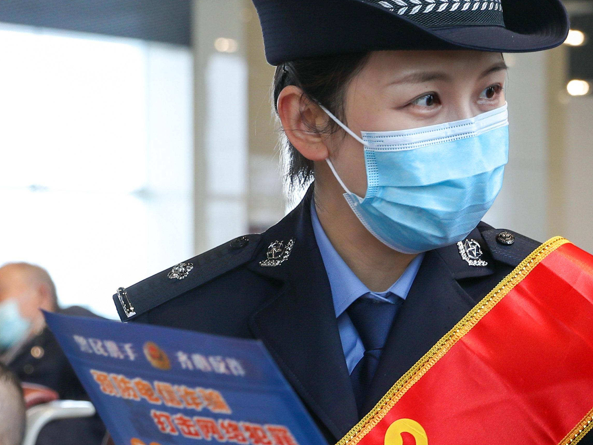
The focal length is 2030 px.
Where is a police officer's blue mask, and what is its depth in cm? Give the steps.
Pixel: (429, 180)
Endpoints: (355, 214), (507, 143)
Size in the image = sqrt((507 - 355)^2 + (214 - 143)^2) = 168 px
Actual size: about 12.0 cm
Distance = focal length * actual size / size in the image = 2030 * 12.0 / 168 = 145.0 cm
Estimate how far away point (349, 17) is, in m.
1.39
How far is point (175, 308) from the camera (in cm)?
144.2
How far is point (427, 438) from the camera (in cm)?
140.1
